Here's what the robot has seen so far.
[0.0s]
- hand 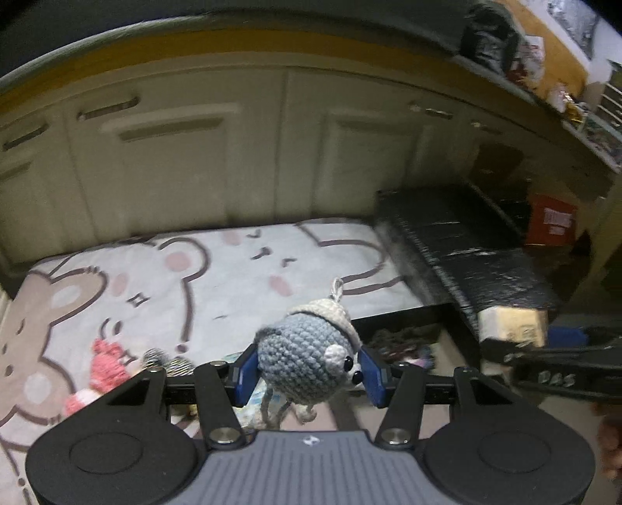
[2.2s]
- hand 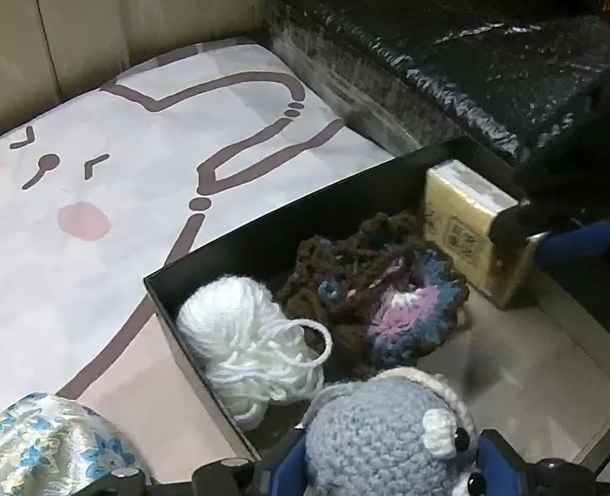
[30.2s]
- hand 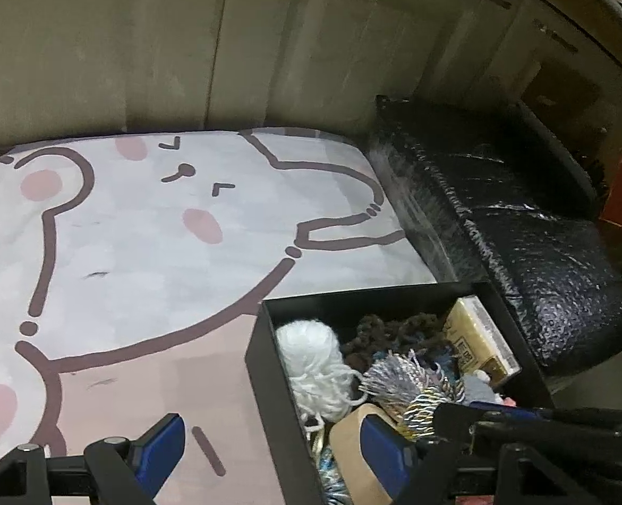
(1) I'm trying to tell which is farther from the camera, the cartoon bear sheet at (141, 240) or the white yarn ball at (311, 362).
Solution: the cartoon bear sheet
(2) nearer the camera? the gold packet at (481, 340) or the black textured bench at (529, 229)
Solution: the gold packet
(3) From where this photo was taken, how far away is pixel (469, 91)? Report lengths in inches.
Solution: approx. 20 in
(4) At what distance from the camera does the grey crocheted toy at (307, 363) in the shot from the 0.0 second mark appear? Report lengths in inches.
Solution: approx. 5 in
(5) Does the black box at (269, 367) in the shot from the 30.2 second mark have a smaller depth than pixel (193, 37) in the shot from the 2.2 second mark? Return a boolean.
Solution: true
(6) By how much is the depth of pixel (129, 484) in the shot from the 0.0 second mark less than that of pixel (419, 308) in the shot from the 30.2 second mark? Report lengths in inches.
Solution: 10 in
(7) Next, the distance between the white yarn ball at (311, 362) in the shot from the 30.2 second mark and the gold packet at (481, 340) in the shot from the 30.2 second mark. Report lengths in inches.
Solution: approx. 6 in
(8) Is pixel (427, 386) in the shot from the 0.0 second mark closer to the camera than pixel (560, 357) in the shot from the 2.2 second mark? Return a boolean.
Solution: true
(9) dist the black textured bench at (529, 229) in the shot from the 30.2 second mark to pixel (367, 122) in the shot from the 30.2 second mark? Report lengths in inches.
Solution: approx. 10 in
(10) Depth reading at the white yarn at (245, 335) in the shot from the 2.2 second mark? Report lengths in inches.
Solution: approx. 8 in
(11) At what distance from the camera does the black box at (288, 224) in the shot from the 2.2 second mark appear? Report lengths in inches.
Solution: approx. 9 in
